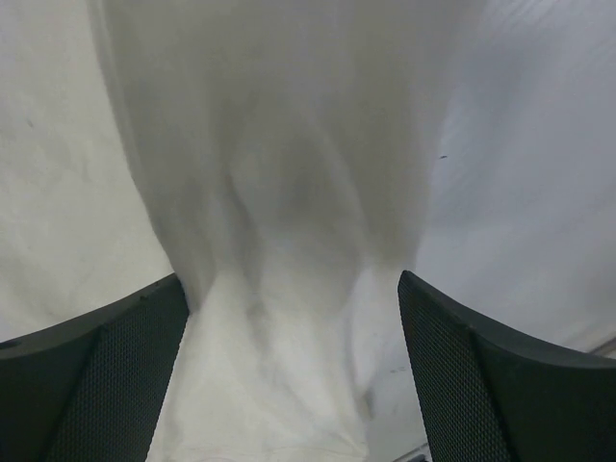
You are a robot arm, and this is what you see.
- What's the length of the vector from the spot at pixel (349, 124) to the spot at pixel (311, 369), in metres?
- ~0.140 m
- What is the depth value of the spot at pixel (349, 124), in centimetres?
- Depth: 13.9 cm.
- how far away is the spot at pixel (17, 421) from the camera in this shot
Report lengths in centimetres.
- The camera is 6.3 cm from the spot at pixel (17, 421).
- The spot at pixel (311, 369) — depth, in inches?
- About 8.4 in.
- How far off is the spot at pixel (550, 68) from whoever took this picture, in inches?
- The camera is 5.0 in from the spot at pixel (550, 68).
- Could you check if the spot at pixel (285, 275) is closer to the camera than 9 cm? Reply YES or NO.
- NO.
